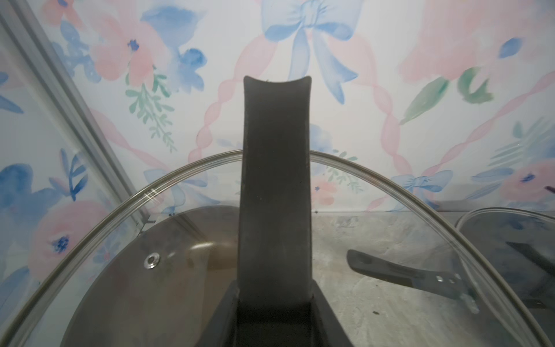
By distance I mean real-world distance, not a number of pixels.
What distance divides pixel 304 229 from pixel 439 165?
504 mm

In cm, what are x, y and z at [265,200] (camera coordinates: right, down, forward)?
(-0.4, 1.0, 8.8)

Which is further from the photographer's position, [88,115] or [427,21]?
[88,115]

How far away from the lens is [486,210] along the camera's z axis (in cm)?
37.0

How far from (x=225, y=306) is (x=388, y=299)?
385 mm

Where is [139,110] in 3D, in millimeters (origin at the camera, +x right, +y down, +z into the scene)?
(-247, -114, 358)

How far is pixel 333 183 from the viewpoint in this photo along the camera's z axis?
1.518 ft

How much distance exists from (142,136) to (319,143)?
0.359 m

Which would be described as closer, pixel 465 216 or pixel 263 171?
pixel 263 171

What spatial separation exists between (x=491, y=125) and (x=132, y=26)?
654 millimetres

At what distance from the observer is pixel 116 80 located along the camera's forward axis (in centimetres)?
32.7

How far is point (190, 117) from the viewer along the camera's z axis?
36.7 cm

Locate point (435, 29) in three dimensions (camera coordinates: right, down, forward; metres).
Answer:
(0.244, -0.207, 0.292)

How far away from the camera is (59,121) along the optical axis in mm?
329

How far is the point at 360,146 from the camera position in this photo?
0.406 meters

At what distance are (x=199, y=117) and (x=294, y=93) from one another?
31.1 cm

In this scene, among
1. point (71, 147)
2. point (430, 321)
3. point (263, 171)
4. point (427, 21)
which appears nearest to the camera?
point (263, 171)

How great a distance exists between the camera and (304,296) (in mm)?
79

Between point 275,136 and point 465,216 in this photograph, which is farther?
point 465,216

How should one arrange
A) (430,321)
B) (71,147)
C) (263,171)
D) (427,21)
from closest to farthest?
1. (263,171)
2. (427,21)
3. (430,321)
4. (71,147)

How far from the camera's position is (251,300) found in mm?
79

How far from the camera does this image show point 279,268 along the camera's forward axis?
3.22 inches

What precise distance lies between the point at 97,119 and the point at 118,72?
10.8 cm
